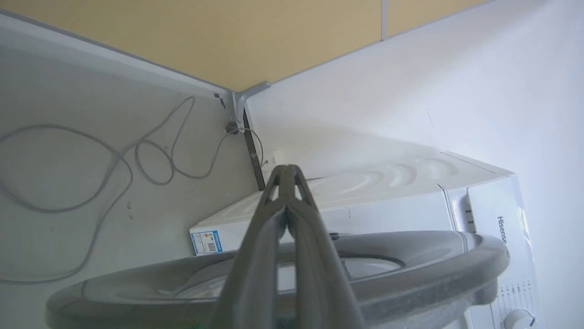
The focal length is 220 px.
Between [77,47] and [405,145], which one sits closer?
[77,47]

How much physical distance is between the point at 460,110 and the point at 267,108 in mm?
846

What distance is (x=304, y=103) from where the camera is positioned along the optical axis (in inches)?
42.96

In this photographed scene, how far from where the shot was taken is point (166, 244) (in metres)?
0.65

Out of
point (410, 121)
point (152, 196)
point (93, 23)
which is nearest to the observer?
point (93, 23)

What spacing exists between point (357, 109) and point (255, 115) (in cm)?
51.4

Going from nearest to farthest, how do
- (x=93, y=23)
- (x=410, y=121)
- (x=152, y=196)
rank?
(x=93, y=23) → (x=152, y=196) → (x=410, y=121)

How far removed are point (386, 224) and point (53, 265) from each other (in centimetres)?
74.1

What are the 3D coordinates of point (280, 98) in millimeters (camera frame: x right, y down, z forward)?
(-52, -304, 1131)

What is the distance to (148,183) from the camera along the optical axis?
2.124 ft

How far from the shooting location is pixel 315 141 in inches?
42.43

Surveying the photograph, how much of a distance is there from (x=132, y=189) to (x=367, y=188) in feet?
2.22

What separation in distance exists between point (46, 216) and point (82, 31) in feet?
1.33

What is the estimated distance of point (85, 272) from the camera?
468 mm

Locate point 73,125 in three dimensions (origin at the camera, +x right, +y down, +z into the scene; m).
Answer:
(-0.519, -0.078, 0.512)

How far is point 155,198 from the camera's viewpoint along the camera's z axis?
0.66 metres

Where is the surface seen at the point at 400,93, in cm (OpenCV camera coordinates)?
(46.4, -27.3, 93.4)

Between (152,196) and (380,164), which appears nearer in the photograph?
(152,196)

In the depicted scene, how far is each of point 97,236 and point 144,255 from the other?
0.426ft

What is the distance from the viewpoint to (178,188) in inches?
28.92

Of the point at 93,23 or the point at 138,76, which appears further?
the point at 138,76

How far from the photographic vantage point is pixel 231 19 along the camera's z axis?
52.7cm

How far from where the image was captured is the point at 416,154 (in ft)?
3.02
